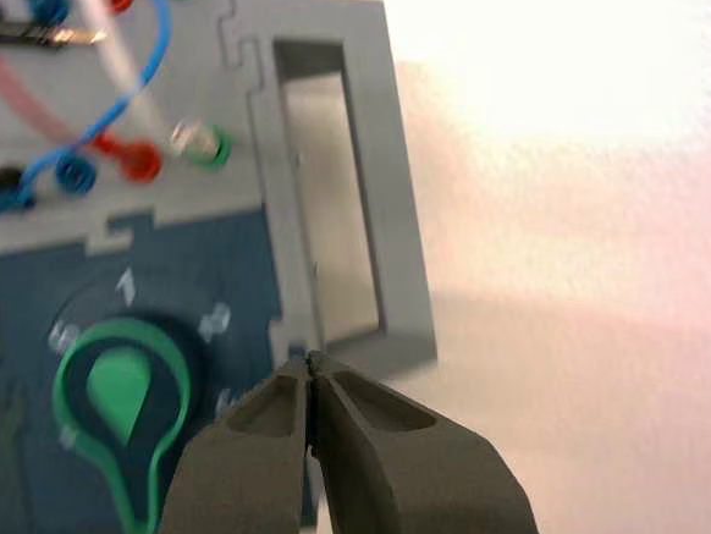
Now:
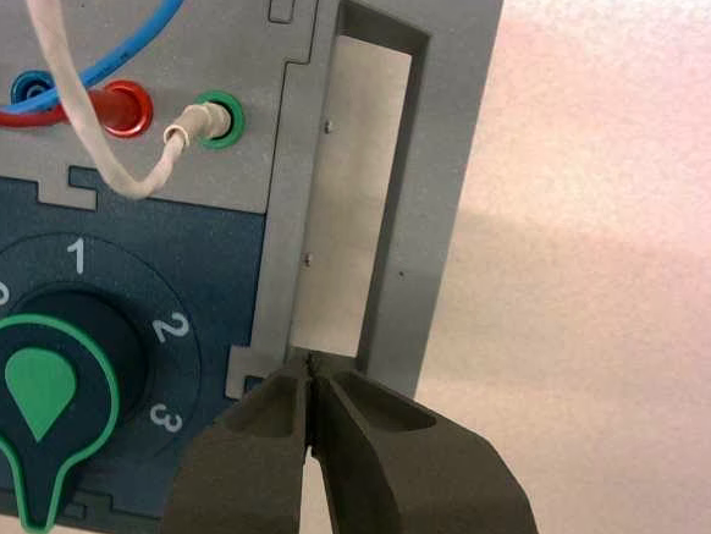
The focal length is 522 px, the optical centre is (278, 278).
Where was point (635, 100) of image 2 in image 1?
[547, 236]
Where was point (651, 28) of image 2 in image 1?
[549, 182]
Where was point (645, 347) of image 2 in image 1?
[593, 445]
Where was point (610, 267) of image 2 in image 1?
[549, 373]
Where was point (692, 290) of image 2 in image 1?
[623, 391]
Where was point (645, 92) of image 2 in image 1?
[553, 229]
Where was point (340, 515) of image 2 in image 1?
on the gripper
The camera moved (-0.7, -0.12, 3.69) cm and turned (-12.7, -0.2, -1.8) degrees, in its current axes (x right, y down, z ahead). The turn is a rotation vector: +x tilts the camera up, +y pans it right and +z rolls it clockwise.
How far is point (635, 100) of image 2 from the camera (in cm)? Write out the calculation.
In image 1: (547, 236)
Lens distortion: small
Without the rotation = (547, 236) rotated by (12.7, 0.2, 1.8) degrees = (564, 124)
Disparity in x = 564 − 635 = -71 px
Pixels from centre = 564 − 278 = 286 px
Depth = (focal length × move right − pixels from centre × move ahead) ÷ disparity = (522 × (-0.7) − 286 × 3.69) ÷ (-71) = (-365.4 − 1055.34) ÷ (-71) = -1420.74 ÷ (-71) = 20.0 cm
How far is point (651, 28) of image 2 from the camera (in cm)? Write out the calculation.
In image 1: (549, 182)
Lens distortion: small
Without the rotation = (549, 182) rotated by (12.7, 0.2, 1.8) degrees = (575, 64)
Disparity in x = 575 − 651 = -76 px
Pixels from centre = 575 − 278 = 297 px
Depth = (focal length × move right − pixels from centre × move ahead) ÷ disparity = (522 × (-0.7) − 297 × 3.69) ÷ (-76) = (-365.4 − 1095.93) ÷ (-76) = -1461.33 ÷ (-76) = 19.2 cm
